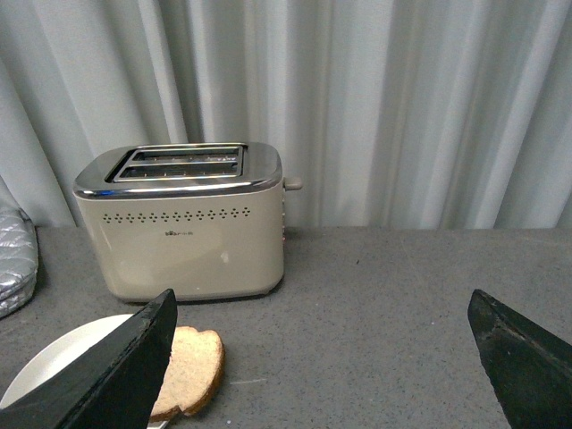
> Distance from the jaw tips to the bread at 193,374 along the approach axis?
6.1 inches
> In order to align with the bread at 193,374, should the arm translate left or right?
left
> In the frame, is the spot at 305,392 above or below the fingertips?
below
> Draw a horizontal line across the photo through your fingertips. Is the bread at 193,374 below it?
yes
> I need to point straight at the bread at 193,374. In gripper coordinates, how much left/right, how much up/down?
4.0 inches left / 9.7 inches down
